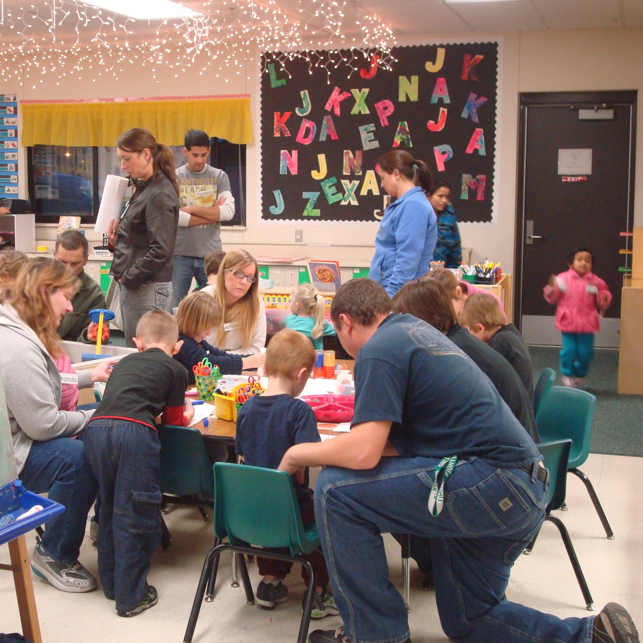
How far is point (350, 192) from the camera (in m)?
7.78
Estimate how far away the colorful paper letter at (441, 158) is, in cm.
744.9
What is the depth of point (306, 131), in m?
7.85
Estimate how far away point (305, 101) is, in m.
7.82
